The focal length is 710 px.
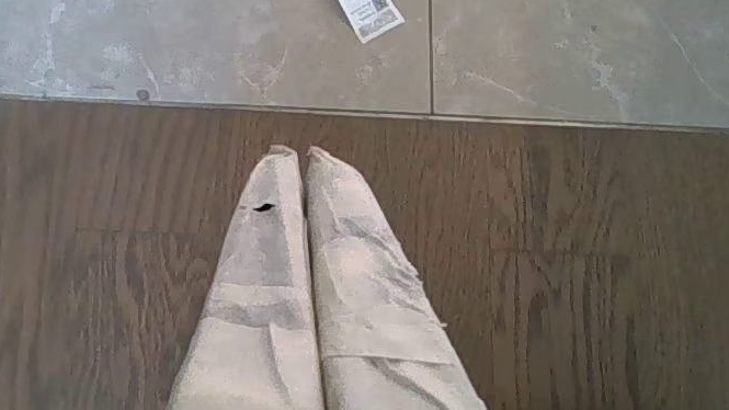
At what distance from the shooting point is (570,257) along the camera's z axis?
27.98 inches

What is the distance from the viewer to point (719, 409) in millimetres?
696

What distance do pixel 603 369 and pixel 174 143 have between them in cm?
44.6

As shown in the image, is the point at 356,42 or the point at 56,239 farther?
the point at 356,42

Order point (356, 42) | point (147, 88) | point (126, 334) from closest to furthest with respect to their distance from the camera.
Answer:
point (126, 334), point (147, 88), point (356, 42)

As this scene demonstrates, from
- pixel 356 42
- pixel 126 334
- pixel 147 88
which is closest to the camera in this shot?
pixel 126 334

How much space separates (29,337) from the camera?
1.966 ft

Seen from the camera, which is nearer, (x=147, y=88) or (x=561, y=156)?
(x=147, y=88)

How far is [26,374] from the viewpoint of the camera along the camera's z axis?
1.940ft

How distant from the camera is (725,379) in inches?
27.73

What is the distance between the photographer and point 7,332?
1.958 ft

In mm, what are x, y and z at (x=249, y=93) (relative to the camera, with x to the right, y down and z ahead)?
(-116, -110, 701)

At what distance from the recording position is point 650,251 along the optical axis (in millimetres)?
724

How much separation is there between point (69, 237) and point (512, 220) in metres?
0.418

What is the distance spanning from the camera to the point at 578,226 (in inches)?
28.33

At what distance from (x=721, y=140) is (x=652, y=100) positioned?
0.074 metres

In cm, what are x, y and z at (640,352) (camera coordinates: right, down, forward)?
(24.3, 13.4, 69.8)

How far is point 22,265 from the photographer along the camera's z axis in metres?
0.614

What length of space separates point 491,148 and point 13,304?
1.564 feet

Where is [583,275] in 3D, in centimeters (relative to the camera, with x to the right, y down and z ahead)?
(19.7, 6.6, 70.7)

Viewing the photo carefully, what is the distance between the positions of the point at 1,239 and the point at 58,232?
5.4cm

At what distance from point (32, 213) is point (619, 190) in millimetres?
560

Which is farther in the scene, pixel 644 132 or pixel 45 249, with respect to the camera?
pixel 644 132
